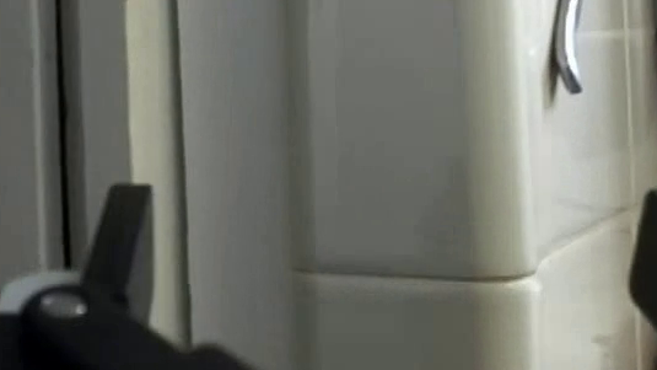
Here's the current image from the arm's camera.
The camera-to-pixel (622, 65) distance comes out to 40 cm.
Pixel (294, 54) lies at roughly 25 cm from the camera.
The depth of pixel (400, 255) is 24 cm.
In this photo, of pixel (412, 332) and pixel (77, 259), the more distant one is pixel (77, 259).
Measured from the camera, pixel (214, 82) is 27 cm away.
